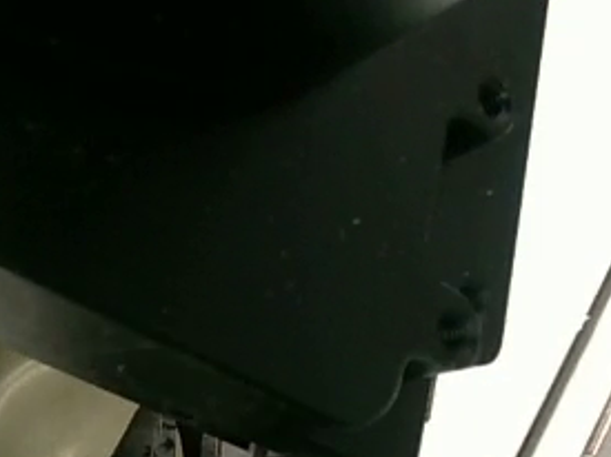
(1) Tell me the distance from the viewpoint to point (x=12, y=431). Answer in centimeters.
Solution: ~17.3 cm
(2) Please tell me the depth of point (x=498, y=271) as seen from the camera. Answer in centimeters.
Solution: ~8.3 cm
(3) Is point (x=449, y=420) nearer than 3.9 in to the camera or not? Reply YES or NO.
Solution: NO
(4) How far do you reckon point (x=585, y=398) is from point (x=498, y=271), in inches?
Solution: ~6.5 in
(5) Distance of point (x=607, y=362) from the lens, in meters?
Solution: ~0.235 m
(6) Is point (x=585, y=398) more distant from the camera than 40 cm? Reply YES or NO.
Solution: NO
